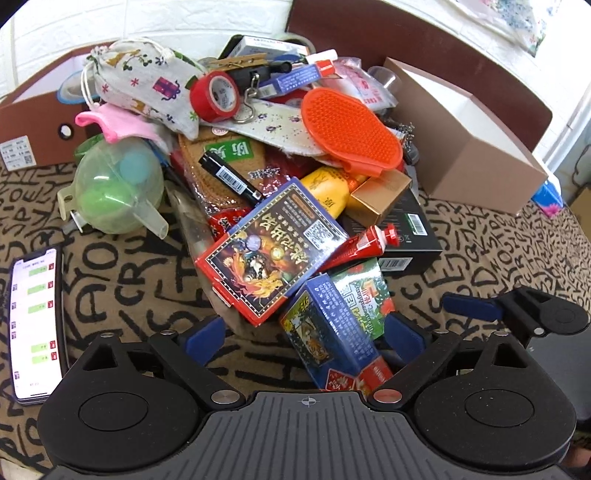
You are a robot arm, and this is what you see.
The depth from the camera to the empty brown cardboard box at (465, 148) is 29.4 cm.
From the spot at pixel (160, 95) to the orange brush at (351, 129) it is 17.1 cm.
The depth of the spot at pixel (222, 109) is 20.8 cm.
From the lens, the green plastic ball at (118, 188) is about 17.8 cm away.
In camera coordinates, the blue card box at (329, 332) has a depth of 15.2 cm.
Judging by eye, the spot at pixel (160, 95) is 18.0 cm from the camera.
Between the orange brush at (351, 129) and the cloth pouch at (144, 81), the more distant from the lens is the orange brush.
